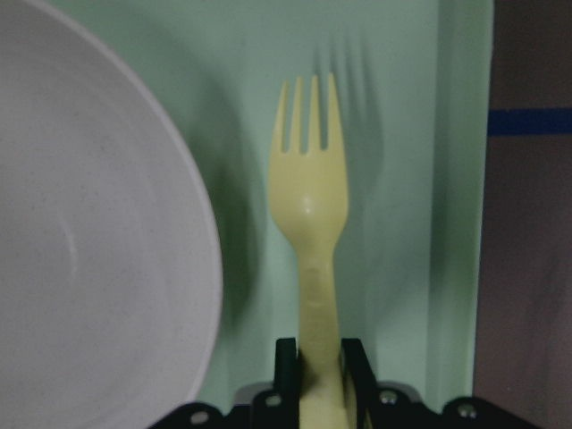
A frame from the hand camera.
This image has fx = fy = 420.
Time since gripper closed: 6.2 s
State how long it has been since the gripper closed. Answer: 6.2 s
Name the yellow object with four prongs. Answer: A fork
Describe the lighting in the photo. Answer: Dim, with soft shadows
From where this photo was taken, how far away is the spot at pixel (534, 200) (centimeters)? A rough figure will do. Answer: 17 centimeters
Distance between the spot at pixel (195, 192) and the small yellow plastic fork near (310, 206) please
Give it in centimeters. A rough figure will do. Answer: 4 centimeters
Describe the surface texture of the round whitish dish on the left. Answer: It is smooth with fine dark speckles.
